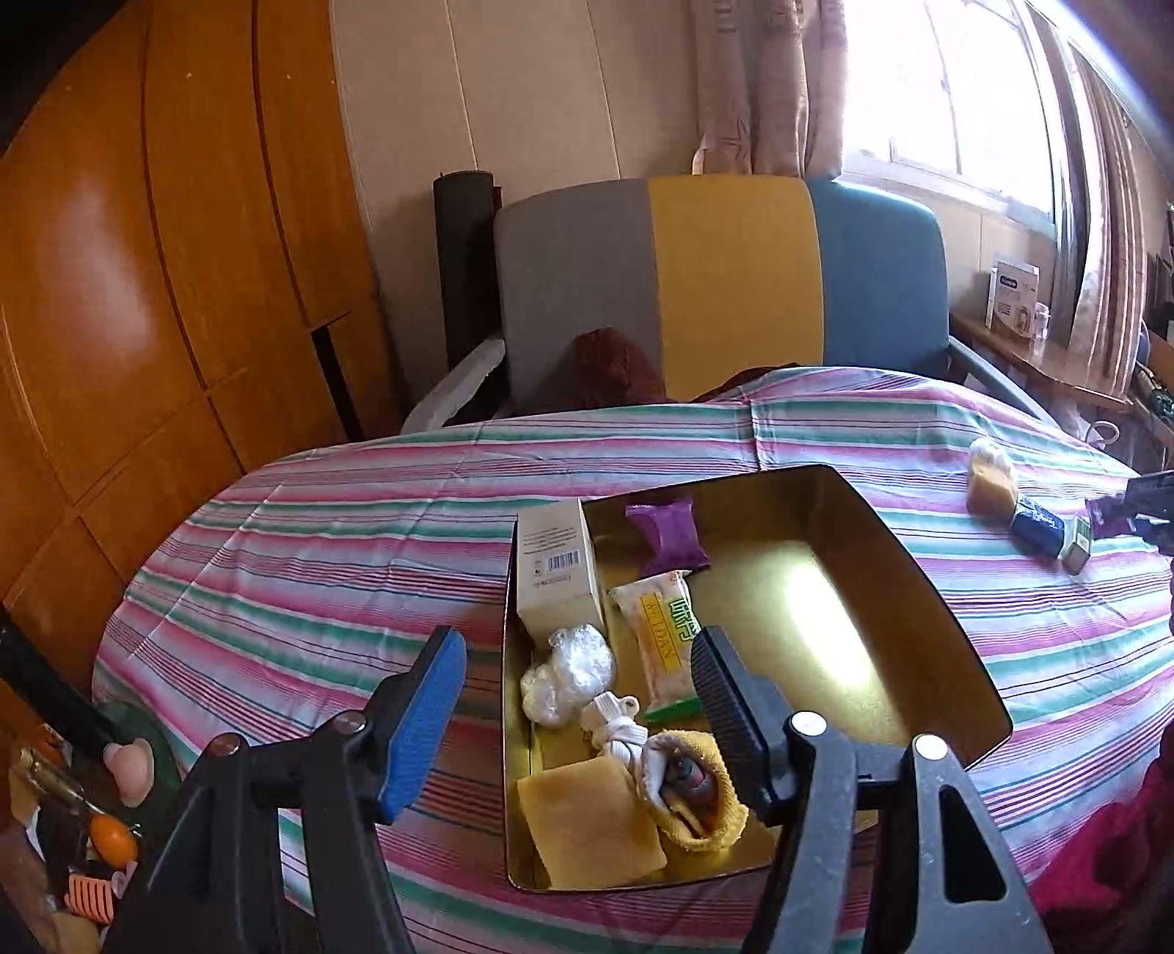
range the yellow sponge seen at x=587, y=823 to the cream box seen at x=554, y=569: 6.6 inches
viewer distance to the purple packet: 13.3 inches
the cream box seen at x=554, y=569 or the yellow sponge farther away: the cream box
the gold tin box seen at x=946, y=624 z-depth: 8.3 inches
the cream box seen at x=554, y=569 width: 2.2 inches
Euclidean distance the yellow snack pack seen at x=660, y=639 to the yellow sock seen at x=693, y=793: 4.7 inches
